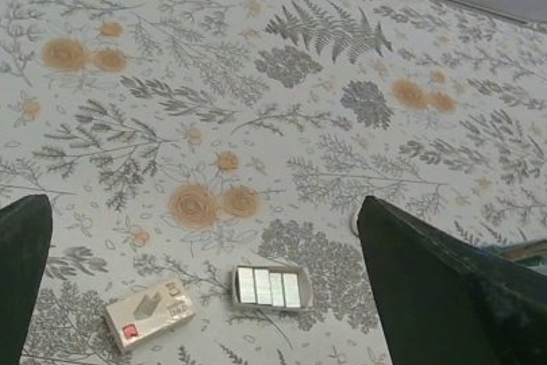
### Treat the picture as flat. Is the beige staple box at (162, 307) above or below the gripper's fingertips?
below

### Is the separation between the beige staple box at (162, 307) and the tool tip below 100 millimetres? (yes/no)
no

